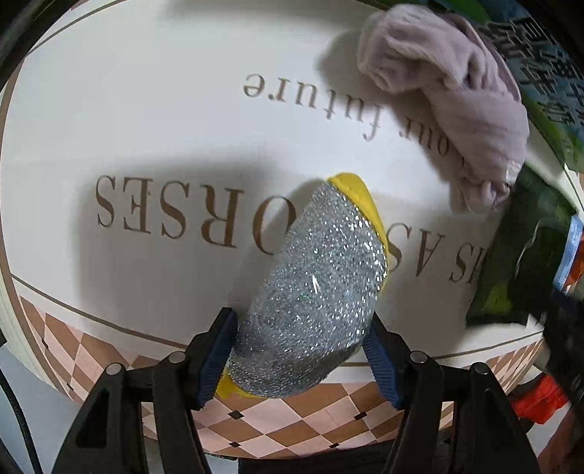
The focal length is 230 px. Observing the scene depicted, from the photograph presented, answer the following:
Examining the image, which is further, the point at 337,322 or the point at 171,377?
the point at 337,322

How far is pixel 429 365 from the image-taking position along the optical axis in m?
0.059

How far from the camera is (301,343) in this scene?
88 millimetres

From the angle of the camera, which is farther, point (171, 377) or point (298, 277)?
point (298, 277)

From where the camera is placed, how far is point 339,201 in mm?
82

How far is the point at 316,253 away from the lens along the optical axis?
0.275 feet

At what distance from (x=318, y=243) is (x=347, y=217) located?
0.047 ft

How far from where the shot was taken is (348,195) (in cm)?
8.2

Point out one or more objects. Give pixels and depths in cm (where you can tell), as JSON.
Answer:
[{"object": "counter", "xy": [143, 125]}, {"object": "glittery silver sponge", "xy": [313, 295], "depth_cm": 8.4}, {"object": "lilac fleece cloth", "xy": [446, 98], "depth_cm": 5.8}]

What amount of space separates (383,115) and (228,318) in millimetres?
116

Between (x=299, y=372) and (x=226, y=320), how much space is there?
41mm

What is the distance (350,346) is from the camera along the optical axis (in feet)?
0.294

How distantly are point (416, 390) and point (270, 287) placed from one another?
0.064m

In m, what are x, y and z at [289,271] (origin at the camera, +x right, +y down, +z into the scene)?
(-0.001, 0.013, 0.086)

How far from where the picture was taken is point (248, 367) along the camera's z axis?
0.099 metres

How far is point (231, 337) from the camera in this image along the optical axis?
100 millimetres

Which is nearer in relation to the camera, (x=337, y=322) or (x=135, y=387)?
(x=135, y=387)

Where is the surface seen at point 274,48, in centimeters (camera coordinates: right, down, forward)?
(-0.8, -7.9, 7.4)
